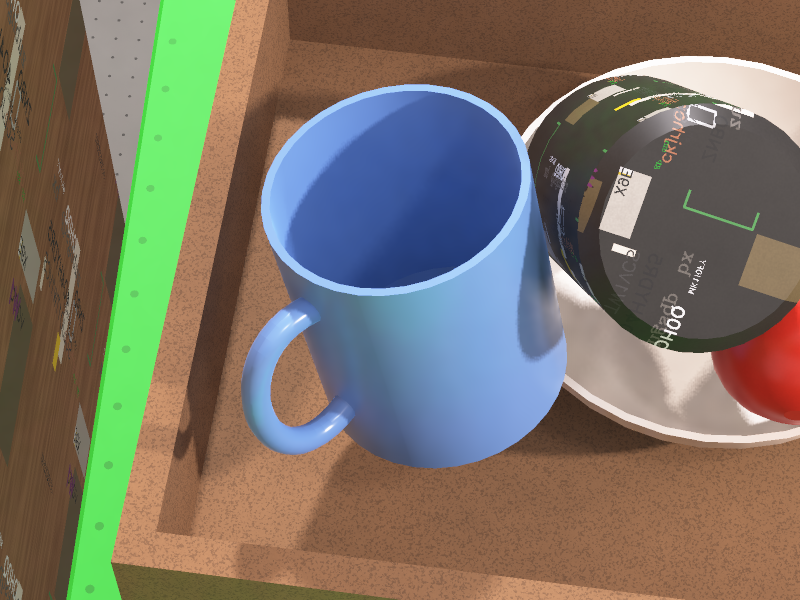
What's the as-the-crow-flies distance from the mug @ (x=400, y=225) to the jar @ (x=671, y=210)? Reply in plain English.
It's about 13.5 cm.
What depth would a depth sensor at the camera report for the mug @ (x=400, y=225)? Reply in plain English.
Roughly 76.7 cm.
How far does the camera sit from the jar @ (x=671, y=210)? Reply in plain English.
66.5 cm from the camera.
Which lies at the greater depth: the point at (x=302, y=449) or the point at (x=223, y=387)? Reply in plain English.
The point at (x=223, y=387) sits farther back.
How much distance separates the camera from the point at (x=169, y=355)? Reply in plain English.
The depth is 75.1 cm.
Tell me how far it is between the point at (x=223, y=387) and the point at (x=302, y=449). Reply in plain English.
Somewhere around 11.6 cm.
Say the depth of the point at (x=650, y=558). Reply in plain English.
Maybe 79.0 cm.
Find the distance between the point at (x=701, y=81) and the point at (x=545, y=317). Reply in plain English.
They're about 17.9 cm apart.
